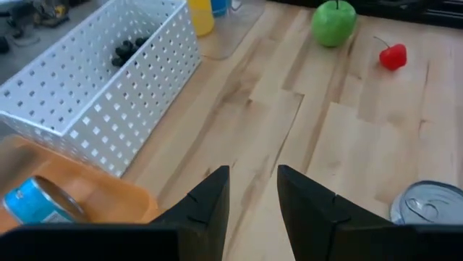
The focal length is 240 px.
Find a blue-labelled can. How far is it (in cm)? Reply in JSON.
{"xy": [37, 203], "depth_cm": 24.7}
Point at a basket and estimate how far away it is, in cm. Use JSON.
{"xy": [77, 98], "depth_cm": 39.2}
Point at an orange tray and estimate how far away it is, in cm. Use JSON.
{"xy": [116, 202], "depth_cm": 32.4}
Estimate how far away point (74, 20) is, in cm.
236.4
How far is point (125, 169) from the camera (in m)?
0.350
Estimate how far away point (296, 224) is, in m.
0.084
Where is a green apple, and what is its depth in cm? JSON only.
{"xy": [335, 15], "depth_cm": 41.8}
